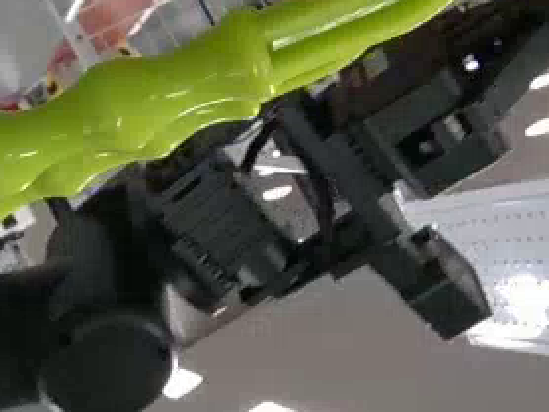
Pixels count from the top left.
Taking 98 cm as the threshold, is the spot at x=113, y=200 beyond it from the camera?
no
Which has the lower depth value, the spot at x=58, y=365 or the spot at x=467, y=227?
the spot at x=58, y=365
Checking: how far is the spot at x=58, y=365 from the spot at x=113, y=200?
10.1 cm
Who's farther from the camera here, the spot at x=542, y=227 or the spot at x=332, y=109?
the spot at x=542, y=227
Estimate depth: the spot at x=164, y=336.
39.4 cm
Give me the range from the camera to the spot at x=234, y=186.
39.8 cm
